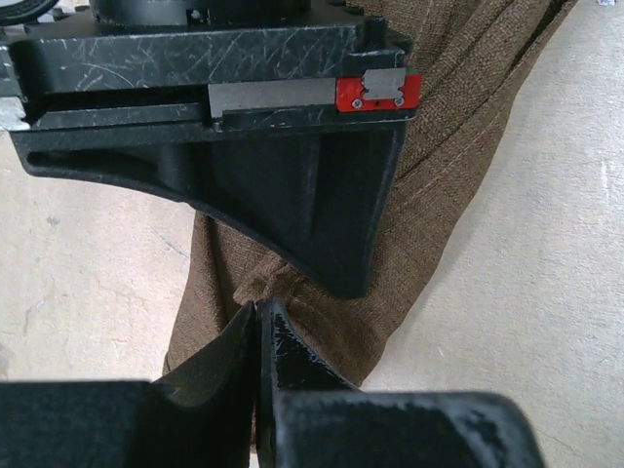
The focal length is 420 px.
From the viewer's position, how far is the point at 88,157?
0.337ft

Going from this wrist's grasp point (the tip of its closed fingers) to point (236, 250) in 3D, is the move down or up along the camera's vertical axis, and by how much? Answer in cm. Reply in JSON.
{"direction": "up", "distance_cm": 1.9}

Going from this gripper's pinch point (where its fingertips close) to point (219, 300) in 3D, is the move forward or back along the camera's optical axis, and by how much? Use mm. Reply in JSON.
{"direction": "forward", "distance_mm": 45}

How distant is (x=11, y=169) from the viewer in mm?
261

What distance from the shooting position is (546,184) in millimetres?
159

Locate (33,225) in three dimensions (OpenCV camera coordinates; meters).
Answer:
(-0.177, -0.005, 0.254)

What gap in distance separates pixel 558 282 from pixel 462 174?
52 mm

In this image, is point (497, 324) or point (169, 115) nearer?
point (169, 115)

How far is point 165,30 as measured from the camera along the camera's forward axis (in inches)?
3.21

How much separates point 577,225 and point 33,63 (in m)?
0.171

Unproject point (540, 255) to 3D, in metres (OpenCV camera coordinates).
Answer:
(0.084, 0.008, 0.159)

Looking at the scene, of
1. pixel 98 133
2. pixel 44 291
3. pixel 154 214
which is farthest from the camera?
pixel 44 291

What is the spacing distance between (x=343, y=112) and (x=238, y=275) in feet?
0.359

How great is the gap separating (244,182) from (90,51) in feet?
0.179

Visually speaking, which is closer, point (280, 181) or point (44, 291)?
point (280, 181)

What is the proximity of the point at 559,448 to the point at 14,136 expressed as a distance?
0.201 meters

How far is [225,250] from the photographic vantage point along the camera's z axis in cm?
18.9

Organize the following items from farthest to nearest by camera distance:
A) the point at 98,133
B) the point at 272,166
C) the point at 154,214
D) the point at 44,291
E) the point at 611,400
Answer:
the point at 44,291 > the point at 154,214 > the point at 611,400 > the point at 272,166 > the point at 98,133

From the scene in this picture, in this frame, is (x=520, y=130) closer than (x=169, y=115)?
No

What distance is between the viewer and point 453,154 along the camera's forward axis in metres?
0.163

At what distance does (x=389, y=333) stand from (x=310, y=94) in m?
0.114

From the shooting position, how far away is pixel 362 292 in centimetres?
16.1

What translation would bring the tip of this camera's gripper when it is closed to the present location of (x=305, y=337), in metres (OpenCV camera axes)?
(0.014, 0.014, 0.016)

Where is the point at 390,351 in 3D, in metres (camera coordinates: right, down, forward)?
(0.033, 0.050, 0.179)

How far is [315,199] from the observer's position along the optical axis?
0.131m

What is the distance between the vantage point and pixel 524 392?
16.2 cm

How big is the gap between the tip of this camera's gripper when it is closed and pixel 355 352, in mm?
49
